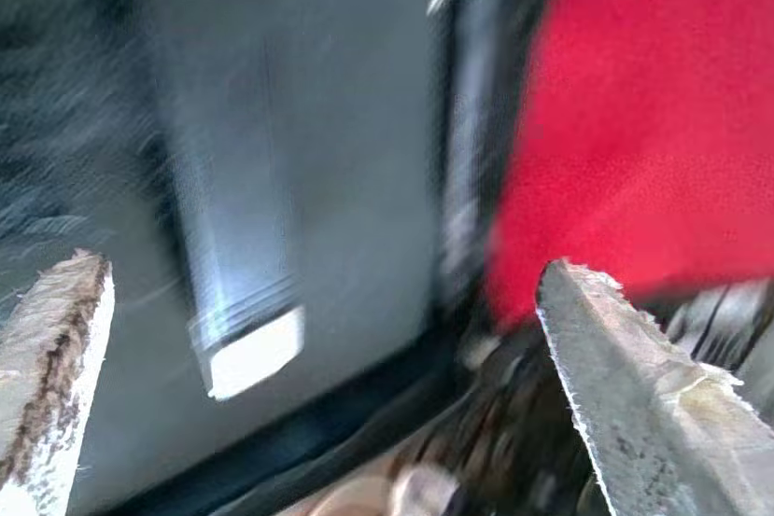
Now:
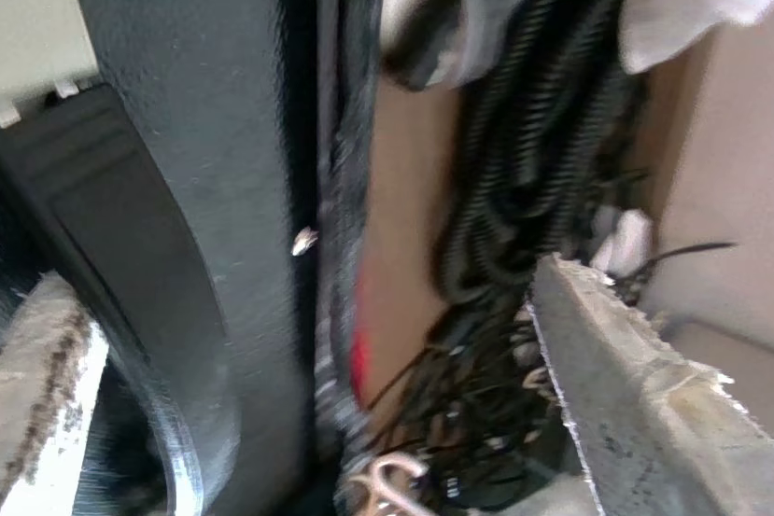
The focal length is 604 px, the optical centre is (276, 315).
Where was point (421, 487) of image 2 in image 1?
[454, 512]
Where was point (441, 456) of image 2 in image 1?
[484, 482]
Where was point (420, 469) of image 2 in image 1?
[454, 486]
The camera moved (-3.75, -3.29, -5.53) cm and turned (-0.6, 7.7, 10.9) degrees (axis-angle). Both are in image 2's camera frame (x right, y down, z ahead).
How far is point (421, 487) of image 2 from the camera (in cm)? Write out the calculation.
Match in image 1: (454, 512)
Lens distortion: small
Without the rotation = (454, 512) rotated by (0.6, -7.7, -10.9) degrees = (400, 470)
Disparity in x = 400 - 421 = -21 px
Pixels from centre = 400 - 276 = 124 px
Depth = (focal length · move right - pixels from centre · move ahead) / disparity = (604 · (-3.75) - 124 · (-5.53)) / (-21) = (-2265 - (-685.72)) / (-21) = -1579.28 / (-21) = 75.2 cm
